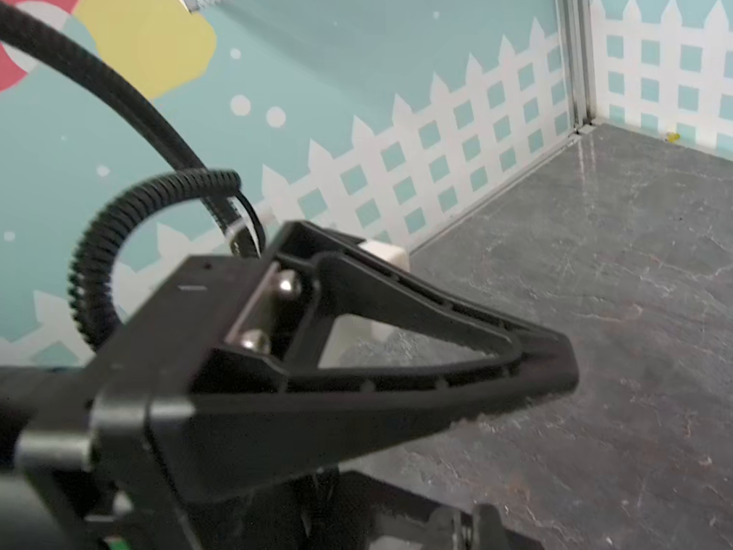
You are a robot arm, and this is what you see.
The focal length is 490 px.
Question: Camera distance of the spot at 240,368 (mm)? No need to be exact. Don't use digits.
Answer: one hundred two millimetres

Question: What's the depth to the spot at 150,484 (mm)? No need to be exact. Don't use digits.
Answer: ninety-two millimetres

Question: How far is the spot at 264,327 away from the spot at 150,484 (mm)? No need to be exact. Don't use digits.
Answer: thirty-seven millimetres

